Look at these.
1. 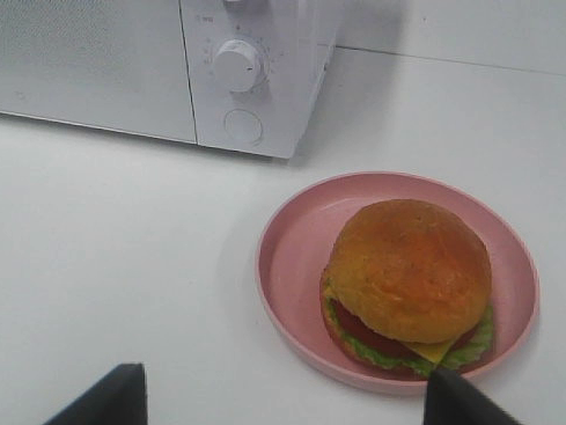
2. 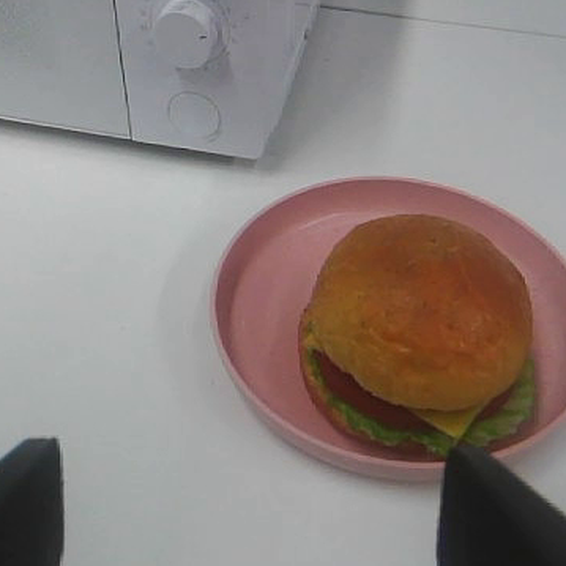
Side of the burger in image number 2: right.
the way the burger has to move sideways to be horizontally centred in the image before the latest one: left.
